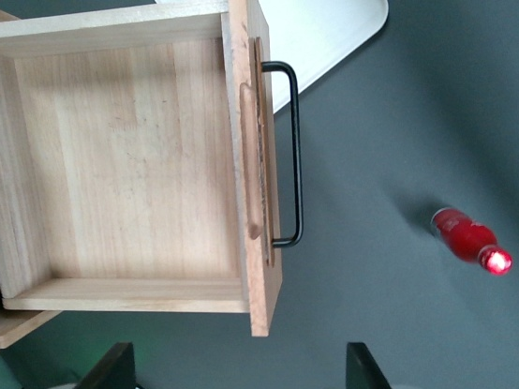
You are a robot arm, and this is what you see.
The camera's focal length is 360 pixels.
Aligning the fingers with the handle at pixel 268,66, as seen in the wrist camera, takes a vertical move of 169 mm up.
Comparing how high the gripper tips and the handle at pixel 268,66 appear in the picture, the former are lower.
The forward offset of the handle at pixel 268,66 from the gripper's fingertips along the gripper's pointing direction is 178 mm.
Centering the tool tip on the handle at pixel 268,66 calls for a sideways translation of 16 mm to the right.
